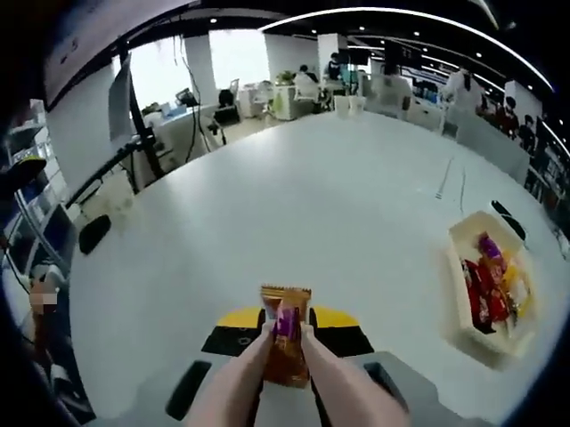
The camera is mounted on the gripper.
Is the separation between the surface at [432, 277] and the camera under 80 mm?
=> No
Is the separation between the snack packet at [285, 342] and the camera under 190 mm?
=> Yes
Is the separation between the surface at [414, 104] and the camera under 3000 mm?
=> Yes
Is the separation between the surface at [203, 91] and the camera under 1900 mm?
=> No
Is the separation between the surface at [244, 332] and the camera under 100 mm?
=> Yes
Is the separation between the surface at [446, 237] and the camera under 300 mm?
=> Yes
